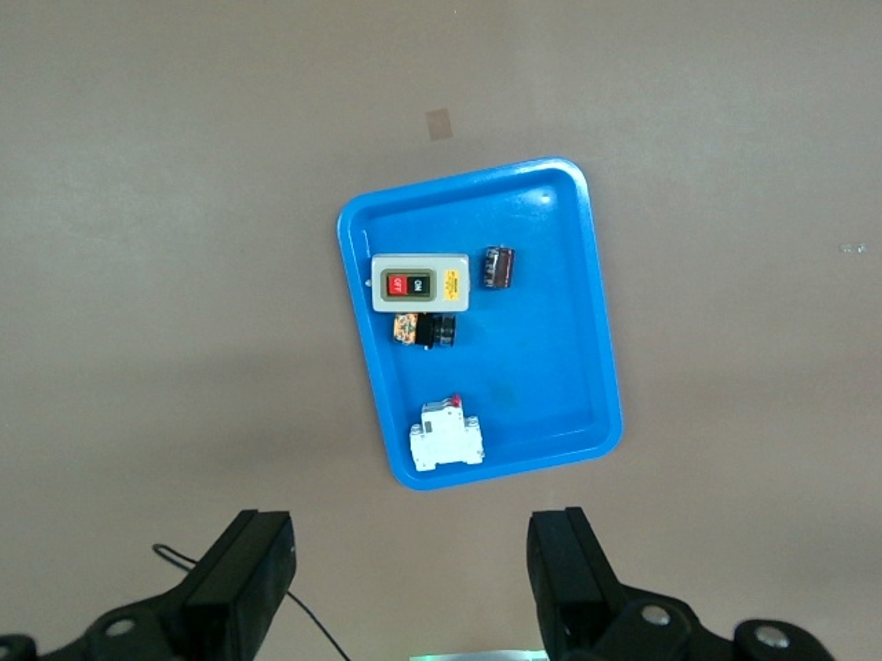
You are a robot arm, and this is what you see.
I'm about to grab the blue tray located at (531, 365). How wide is it? Answer: 26.1 centimeters
